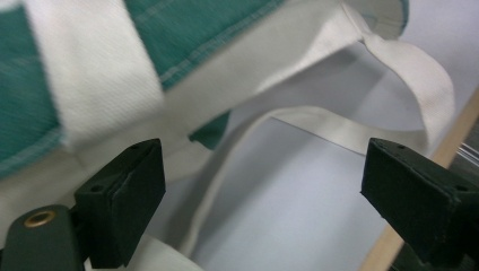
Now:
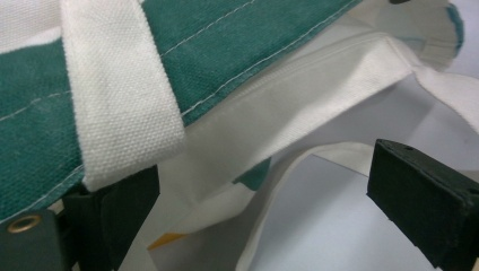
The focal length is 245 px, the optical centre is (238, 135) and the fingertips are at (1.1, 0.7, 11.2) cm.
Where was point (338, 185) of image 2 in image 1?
[295, 146]
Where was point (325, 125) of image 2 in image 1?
[282, 85]
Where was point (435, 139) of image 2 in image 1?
[383, 106]
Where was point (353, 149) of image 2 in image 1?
[310, 113]
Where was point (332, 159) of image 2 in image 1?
[291, 122]
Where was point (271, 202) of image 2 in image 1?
[229, 162]
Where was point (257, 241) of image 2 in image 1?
[213, 196]
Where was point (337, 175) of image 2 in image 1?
[295, 137]
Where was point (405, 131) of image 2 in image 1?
[357, 98]
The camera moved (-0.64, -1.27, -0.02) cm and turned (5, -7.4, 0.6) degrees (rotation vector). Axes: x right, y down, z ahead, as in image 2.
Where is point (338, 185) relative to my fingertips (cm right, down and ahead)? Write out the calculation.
In image 1: (295, 146)
Lens distortion: small
Corrected for the turn = (295, 146) rotated by (-5, 7.4, -0.6) degrees = (330, 168)
Parallax in y = 168 − 185 = -17 px
Pixels from centre = 168 − 135 = 33 px
Depth = (focal length × move down − pixels from centre × move ahead) ÷ parallax = (245 × (-1.27) − 33 × (-0.02)) ÷ (-17) = (-311.15 − (-0.66)) ÷ (-17) = -310.49 ÷ (-17) = 18.3 cm
Right of the camera = (x − centre x) × depth ÷ focal length = (338 − 238) × 18.3 ÷ 245 = 7.5 cm
Down from the camera = (y − centre y) × depth ÷ focal length = (185 − 135) × 18.3 ÷ 245 = 3.7 cm
From the fingertips = (right, down, depth) − fingertips = (7.5, 3.7, 18.3) − (1.1, 0.7, 11.2) = (6.4, 3.0, 7.1) cm
If I closed now, would that point be between the fingertips? no
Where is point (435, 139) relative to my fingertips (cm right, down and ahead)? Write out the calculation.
In image 1: (383, 106)
Lens distortion: small
Corrected for the turn = (383, 106) rotated by (-5, 7.4, -0.6) degrees = (428, 124)
Parallax in y = 124 − 139 = -15 px
Pixels from centre = 124 − 135 = -11 px
Depth = (focal length × move down − pixels from centre × move ahead) ÷ parallax = (245 × (-1.27) − (-11) × (-0.02)) ÷ (-15) = (-311.15 − 0.22) ÷ (-15) = -311.37 ÷ (-15) = 20.8 cm
Right of the camera ≈ 16.9 cm
Down from the camera ≈ 0.4 cm
From the fingertips = (right, down, depth) − fingertips = (16.9, 0.4, 20.8) − (1.1, 0.7, 11.2) = (15.8, -0.3, 9.6) cm
If I closed now, would that point be between the fingertips? no
